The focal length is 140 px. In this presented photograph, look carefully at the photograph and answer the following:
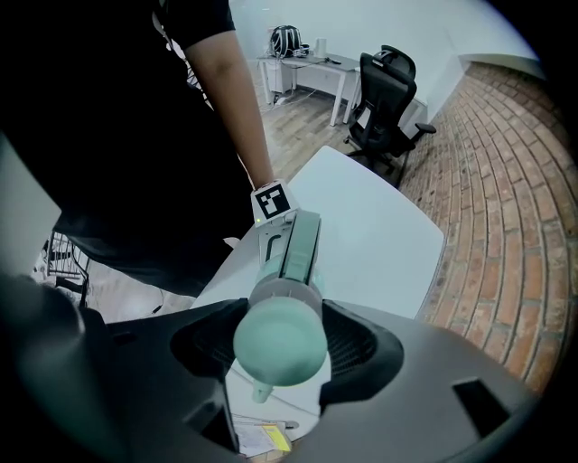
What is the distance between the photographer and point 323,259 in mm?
372

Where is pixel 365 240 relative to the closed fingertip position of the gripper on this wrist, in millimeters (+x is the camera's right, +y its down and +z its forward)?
(244, -34, 269)

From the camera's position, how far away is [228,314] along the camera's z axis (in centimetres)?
7.1

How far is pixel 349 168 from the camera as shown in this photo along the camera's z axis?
44.1cm

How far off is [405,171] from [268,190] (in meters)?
1.62

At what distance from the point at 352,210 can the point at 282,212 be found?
26.5cm

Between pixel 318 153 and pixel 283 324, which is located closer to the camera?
pixel 283 324

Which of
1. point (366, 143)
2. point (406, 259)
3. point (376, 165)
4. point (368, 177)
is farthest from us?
point (376, 165)

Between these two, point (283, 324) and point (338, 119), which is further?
point (338, 119)

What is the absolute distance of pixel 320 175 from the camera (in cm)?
43.9

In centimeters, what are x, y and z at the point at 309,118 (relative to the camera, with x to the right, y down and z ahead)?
(31.6, -155.2, 150.7)

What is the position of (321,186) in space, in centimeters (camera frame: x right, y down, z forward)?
(11.5, -15.3, 42.8)

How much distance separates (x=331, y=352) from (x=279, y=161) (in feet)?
4.97

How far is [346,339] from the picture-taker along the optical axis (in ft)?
0.20

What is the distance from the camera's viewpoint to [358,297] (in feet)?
1.11

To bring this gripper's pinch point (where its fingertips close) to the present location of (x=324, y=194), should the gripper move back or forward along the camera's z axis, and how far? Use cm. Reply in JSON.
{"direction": "forward", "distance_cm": 31.3}

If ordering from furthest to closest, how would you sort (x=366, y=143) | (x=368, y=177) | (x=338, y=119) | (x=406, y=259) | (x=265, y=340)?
(x=338, y=119) → (x=366, y=143) → (x=368, y=177) → (x=406, y=259) → (x=265, y=340)

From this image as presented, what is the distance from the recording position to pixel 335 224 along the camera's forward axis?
39.4 cm

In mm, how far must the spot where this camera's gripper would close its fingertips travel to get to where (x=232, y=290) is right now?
305

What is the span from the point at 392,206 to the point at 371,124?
861mm

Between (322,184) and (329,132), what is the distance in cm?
152.1

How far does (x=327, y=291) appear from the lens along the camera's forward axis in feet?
1.14

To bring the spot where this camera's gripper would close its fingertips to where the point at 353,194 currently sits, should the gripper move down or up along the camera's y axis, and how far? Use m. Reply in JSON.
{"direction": "up", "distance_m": 0.180}

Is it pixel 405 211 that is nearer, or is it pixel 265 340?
pixel 265 340

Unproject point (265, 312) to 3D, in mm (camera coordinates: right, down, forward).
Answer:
(-10, 38, 61)

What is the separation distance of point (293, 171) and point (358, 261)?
1170 millimetres

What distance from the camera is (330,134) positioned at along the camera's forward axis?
1408mm
